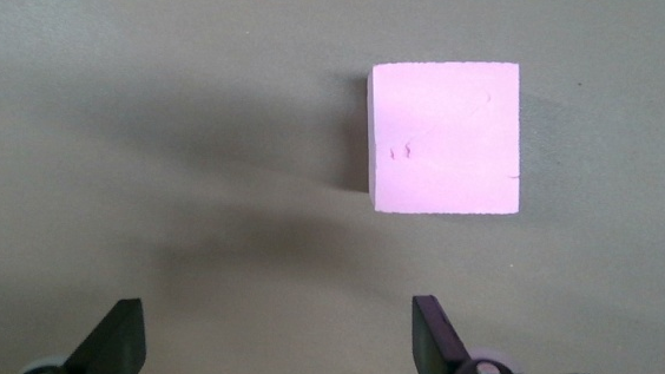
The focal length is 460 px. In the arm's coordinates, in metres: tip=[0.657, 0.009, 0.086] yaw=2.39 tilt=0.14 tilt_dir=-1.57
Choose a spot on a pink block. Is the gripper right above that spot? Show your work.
Pink block: at (443, 117)
Where the gripper would land: (303, 241)
Gap right in the image ≈ 0.065 m
Gap up in the image ≈ 0.066 m
Image right, in the arm's axes = (cos(yaw), sin(yaw)) = (cos(2.39), sin(2.39)) = (-0.731, 0.683)
Image up, in the arm's axes = (-sin(yaw), cos(yaw)) = (-0.683, -0.731)
Move = gap right · image right + gap up · image up = 0.065 · (-0.731, 0.683) + 0.066 · (-0.683, -0.731) = (-0.093, -0.004) m
Target = tip + move = (0.657, 0.009) + (-0.093, -0.004) = (0.564, 0.005) m
Length of the move = √((-0.093)² + (-0.004)²) = 0.093 m
Lined up (within 0.02 m)? 0.093 ≥ 0.02, so no
